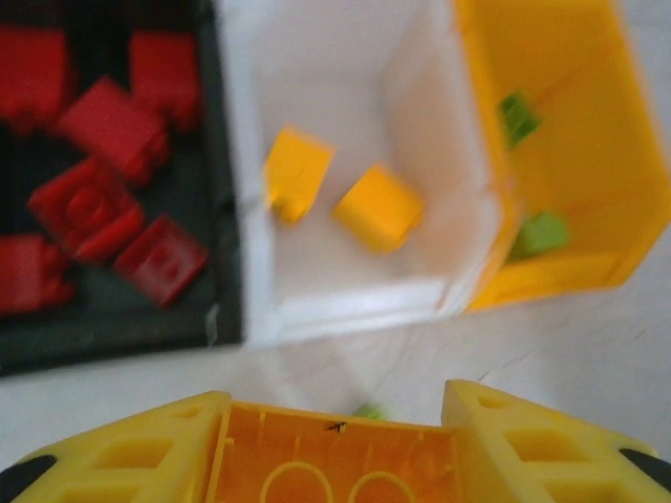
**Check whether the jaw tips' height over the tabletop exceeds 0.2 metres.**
no

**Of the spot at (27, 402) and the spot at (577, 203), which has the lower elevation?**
the spot at (27, 402)

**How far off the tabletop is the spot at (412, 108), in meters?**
0.038 metres

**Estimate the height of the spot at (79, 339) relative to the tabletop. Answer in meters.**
0.040 metres

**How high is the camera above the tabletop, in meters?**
0.240 metres

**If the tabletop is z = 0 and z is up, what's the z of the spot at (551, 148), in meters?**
0.016 metres

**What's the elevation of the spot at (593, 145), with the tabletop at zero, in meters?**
0.046 metres

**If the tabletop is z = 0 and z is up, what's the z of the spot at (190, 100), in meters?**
0.035 metres

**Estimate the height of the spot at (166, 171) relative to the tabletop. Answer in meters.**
0.000 metres

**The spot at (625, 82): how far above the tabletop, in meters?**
0.075 metres

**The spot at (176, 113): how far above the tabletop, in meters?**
0.027 metres

